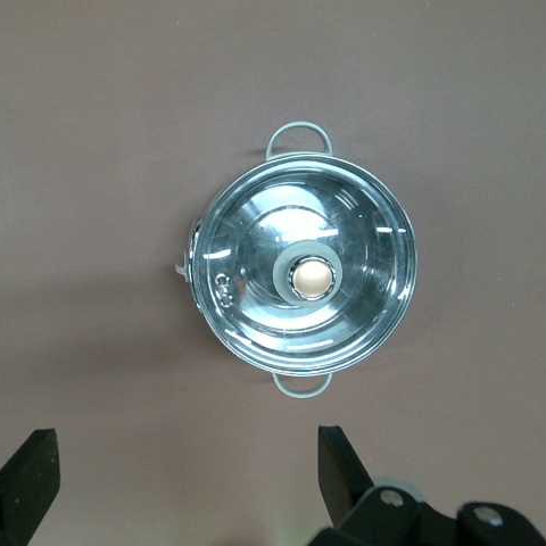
Q1. Specify the displacement of the fingertips to the pot at <299, 267>, resolved along the gripper's left-right, up-down and forward-back axes. Measure in metres.
A1. You'd move 0.093 meters right, 0.036 meters up and 0.269 meters forward.

